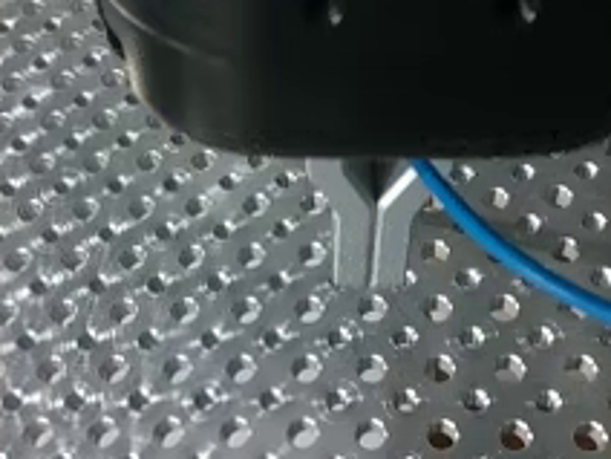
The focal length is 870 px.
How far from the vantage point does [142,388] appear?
268 mm

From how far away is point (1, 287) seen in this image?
0.29 m

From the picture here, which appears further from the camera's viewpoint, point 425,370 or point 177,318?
point 177,318

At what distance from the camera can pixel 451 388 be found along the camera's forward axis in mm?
256

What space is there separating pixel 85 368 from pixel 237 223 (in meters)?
0.07

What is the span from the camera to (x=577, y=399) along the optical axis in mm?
250

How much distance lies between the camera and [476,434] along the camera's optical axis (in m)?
0.25

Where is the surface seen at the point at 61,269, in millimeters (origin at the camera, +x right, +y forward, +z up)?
(-82, 294, -14)

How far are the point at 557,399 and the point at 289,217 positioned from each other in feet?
0.34

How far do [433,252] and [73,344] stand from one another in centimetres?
11.9

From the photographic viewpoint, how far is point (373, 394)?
259 mm

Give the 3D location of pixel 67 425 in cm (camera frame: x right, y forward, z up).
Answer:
(-7.2, 26.5, -5.9)

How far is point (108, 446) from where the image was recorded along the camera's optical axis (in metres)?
0.26

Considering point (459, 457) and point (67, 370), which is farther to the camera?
point (67, 370)

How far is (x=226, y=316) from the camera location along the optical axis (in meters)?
0.28

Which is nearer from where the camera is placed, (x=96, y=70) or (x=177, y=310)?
(x=177, y=310)

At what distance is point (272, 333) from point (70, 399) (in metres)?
0.07

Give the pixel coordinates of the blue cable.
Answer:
[603,307]
